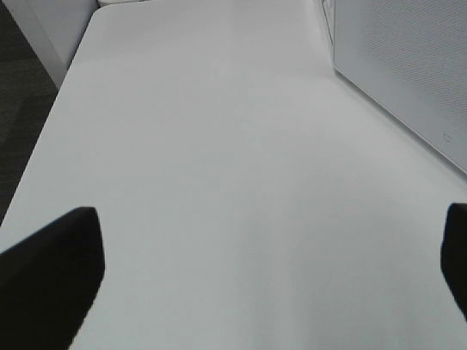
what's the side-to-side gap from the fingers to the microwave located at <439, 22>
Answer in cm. 14.0 centimetres to the right or so.
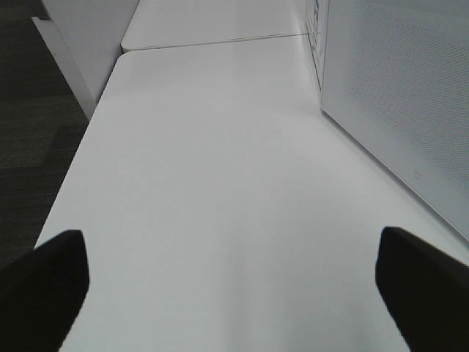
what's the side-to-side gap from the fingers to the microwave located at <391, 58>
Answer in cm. 16.1 centimetres to the right or so.
